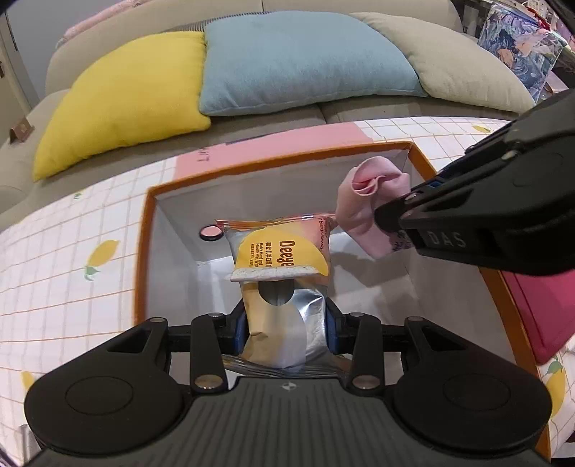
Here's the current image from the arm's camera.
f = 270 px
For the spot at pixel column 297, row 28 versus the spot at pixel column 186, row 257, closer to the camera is the spot at pixel column 186, row 257.
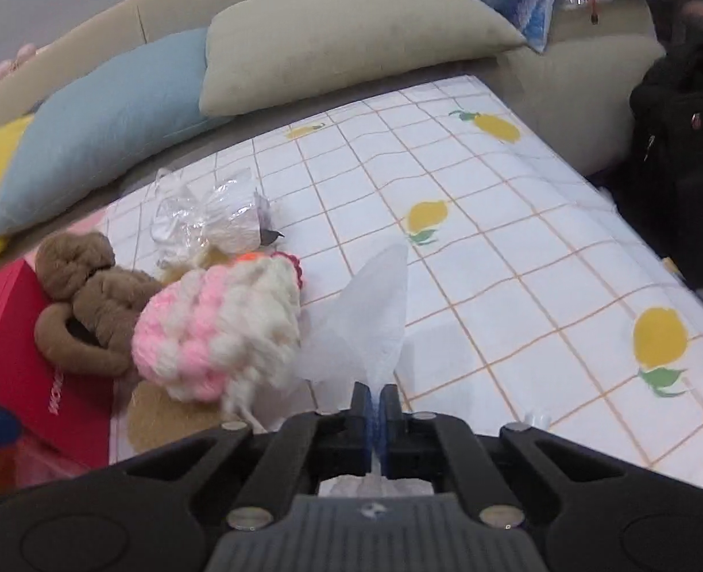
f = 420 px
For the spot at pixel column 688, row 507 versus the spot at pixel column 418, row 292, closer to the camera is the spot at pixel column 688, row 507.
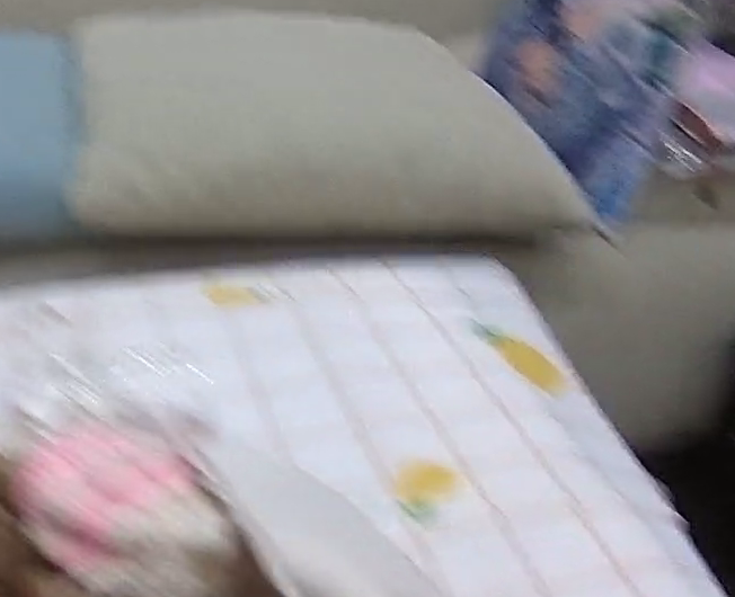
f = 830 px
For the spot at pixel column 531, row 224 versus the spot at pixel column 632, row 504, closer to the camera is the spot at pixel column 632, row 504.
